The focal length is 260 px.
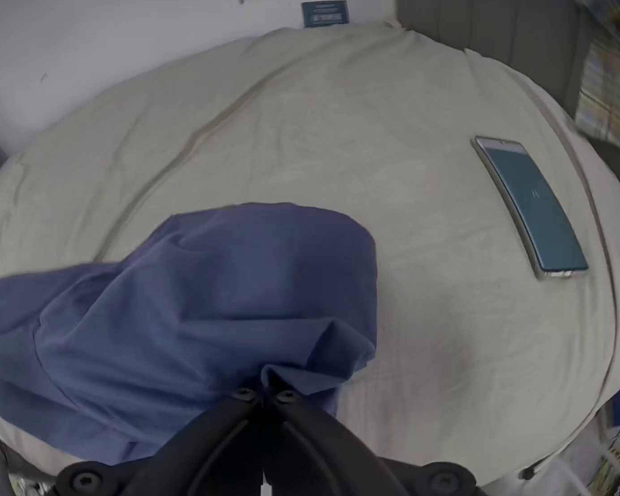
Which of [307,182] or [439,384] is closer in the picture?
[439,384]

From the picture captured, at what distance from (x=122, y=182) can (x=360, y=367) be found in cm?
30.3

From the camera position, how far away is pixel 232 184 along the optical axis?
0.21 meters

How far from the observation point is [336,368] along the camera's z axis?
0.11 meters

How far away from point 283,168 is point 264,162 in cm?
2.2

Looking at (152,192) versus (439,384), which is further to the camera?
(152,192)

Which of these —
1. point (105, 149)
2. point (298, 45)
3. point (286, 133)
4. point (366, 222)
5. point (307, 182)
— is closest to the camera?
point (366, 222)

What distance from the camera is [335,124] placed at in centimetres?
24.9

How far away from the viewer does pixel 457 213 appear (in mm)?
179

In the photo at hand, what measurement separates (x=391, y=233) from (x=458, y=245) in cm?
5.0

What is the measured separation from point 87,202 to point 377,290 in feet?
1.08

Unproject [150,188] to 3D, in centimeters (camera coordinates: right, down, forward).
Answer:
(-15.9, -6.4, 22.1)

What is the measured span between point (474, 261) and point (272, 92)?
1.010 ft

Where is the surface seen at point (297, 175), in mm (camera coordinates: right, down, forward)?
(-10, -60, 209)

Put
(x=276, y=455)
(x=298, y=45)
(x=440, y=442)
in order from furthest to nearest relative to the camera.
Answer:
(x=298, y=45) > (x=440, y=442) > (x=276, y=455)

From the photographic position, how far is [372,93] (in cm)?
28.6

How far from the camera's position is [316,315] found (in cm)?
11.4

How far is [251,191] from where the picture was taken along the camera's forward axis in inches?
7.99

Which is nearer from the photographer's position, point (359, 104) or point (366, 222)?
point (366, 222)

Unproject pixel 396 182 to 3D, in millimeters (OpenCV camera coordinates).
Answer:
(71, -53, 198)

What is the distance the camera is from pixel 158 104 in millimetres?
366

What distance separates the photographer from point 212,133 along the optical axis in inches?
10.34

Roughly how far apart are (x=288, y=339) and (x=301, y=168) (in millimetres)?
152
